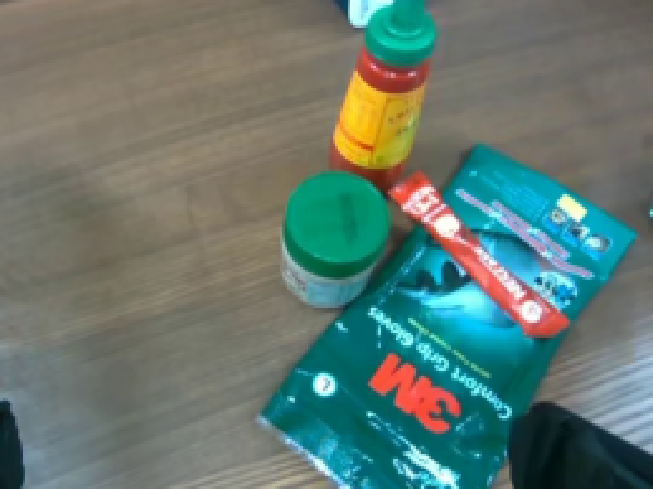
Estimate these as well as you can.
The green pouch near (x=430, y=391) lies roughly 27.9 centimetres from the fingertips.
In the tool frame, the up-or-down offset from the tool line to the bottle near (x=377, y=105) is 0.3 centimetres up.
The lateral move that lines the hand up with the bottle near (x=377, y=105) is 6.7 centimetres to the right.
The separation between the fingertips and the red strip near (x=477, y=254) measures 33.0 centimetres.
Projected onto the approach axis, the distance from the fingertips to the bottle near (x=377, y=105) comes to 27.3 centimetres.
